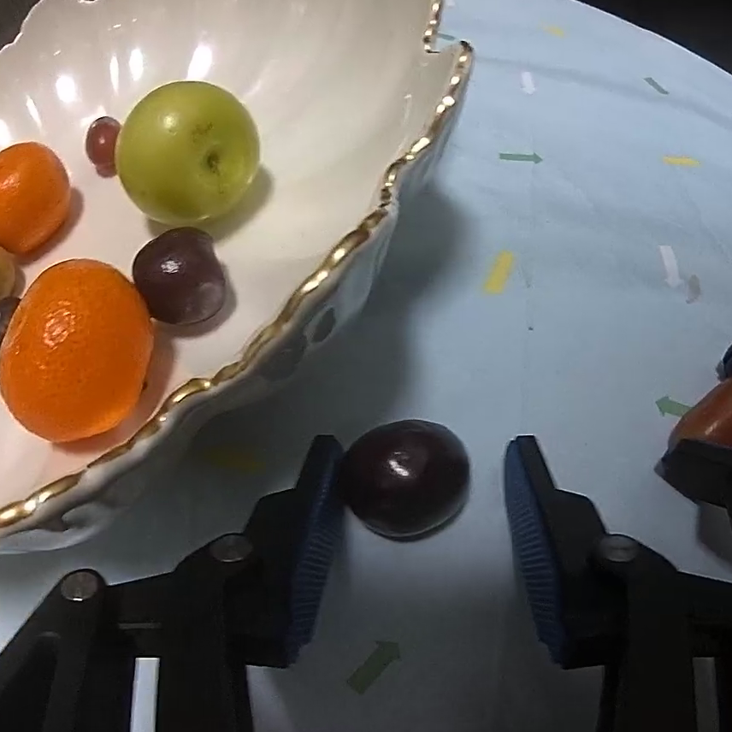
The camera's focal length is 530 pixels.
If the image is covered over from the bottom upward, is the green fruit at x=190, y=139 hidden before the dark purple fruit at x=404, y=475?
no
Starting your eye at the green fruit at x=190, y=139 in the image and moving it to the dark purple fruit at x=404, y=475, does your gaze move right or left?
right
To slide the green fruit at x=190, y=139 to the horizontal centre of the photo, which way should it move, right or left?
right
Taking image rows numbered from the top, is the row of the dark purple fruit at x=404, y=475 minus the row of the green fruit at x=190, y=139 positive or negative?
positive
